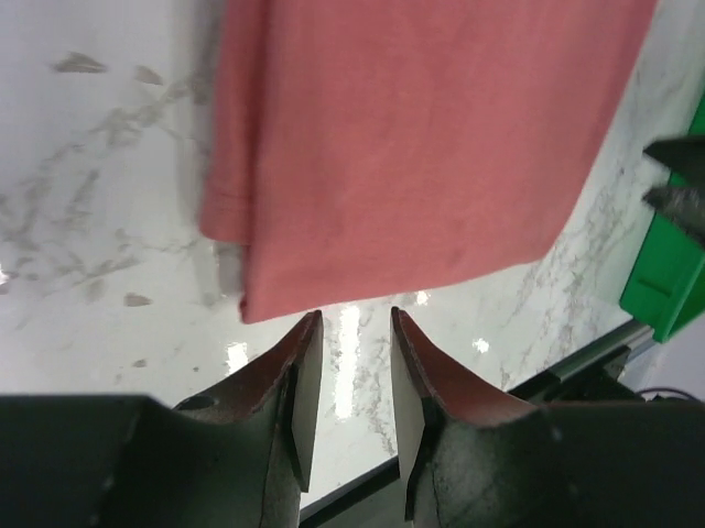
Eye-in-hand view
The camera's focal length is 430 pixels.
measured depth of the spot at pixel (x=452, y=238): 9.5in
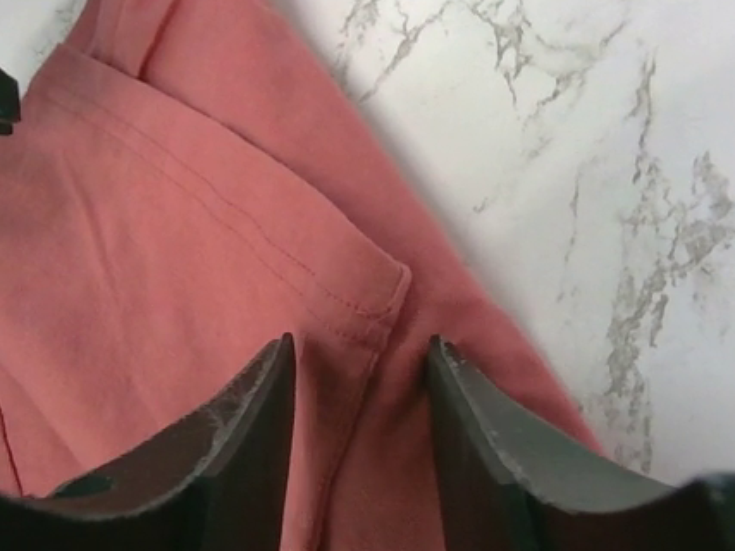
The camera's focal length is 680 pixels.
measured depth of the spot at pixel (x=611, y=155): 6.3in
